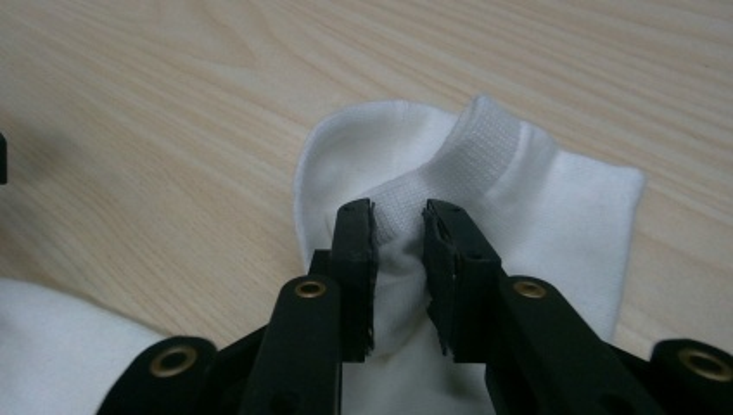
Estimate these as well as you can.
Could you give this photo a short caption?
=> Robot gripper handling white fabric
Checking: how far is the white sock @ 517,197 from my camera right now in inches? Round it.
=> Approx. 4 inches
So how far away from us is point 505,376 in this picture in inches? Round it.
=> Approx. 3 inches
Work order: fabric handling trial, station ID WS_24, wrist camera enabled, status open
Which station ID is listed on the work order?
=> WS_24
Please give distance of point 471,201 from point 128,260. Answer in inches. Round it.
=> Approx. 4 inches
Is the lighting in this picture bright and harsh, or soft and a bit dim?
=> Soft and a bit dim
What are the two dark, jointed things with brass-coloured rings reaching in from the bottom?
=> Gripper fingers
